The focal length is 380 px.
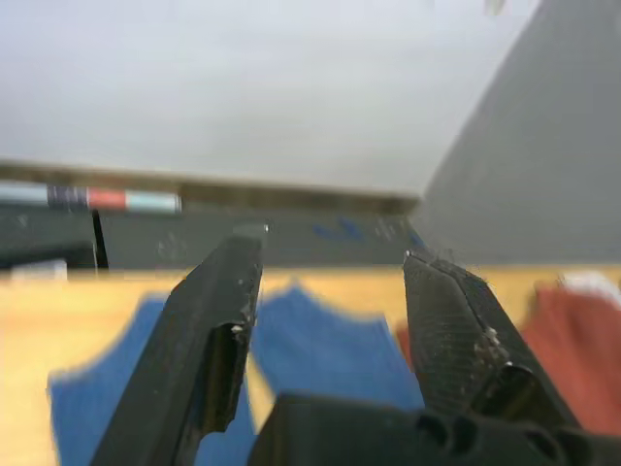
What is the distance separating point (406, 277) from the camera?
9.4 cm

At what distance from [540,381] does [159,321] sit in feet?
0.20

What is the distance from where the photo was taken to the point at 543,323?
247 millimetres

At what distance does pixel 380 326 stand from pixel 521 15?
1011mm

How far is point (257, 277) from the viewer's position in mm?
73

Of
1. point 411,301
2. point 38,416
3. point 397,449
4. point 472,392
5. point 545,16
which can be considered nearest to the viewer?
point 397,449

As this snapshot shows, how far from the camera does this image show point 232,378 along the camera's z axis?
6.5 centimetres

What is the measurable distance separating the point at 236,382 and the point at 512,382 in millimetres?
46

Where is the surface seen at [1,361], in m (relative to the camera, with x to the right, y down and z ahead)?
(-0.186, 0.077, 0.226)

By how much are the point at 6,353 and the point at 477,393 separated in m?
0.27

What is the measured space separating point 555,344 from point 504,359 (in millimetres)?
221

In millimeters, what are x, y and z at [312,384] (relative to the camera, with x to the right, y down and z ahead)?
(2, 89, 222)

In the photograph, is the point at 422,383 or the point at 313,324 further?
the point at 313,324

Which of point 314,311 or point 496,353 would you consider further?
point 314,311

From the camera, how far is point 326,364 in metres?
0.23

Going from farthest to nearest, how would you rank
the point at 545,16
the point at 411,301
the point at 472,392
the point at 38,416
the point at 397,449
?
the point at 545,16, the point at 38,416, the point at 411,301, the point at 472,392, the point at 397,449

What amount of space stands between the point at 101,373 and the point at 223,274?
0.20 m

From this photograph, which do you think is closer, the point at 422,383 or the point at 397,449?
the point at 397,449

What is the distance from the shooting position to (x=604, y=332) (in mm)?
244

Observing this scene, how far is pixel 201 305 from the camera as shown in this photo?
63 millimetres

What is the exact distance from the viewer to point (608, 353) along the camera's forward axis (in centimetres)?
23.5

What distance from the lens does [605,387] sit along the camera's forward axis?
21.7 cm

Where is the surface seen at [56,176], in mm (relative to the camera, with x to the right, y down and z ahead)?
(-612, -137, 907)
